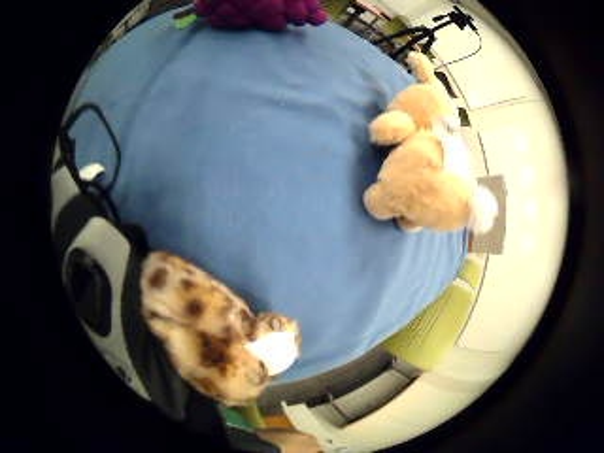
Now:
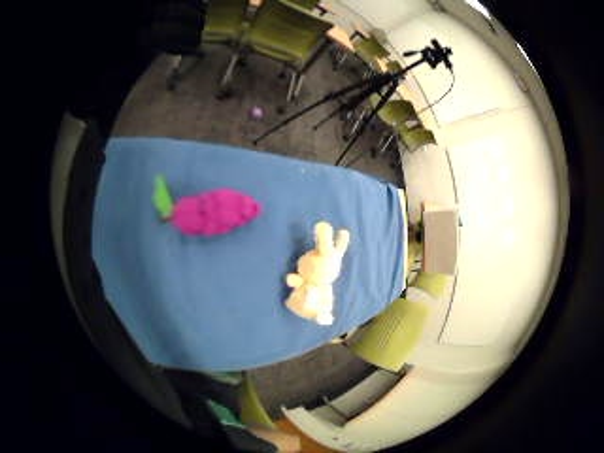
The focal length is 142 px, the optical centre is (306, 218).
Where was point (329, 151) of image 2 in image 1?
hidden
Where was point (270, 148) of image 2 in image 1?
hidden
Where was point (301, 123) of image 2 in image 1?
hidden
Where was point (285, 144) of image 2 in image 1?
hidden
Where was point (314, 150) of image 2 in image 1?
hidden
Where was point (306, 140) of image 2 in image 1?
hidden
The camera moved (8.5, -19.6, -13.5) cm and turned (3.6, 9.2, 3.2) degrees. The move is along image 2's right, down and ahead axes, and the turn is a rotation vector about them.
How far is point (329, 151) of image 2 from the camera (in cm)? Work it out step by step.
Same point in image 1: hidden, so can't triangulate
Depth by eye ~ 135.6 cm
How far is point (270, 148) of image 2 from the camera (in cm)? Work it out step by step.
Same point in image 1: hidden, so can't triangulate
Depth by eye ~ 104.8 cm
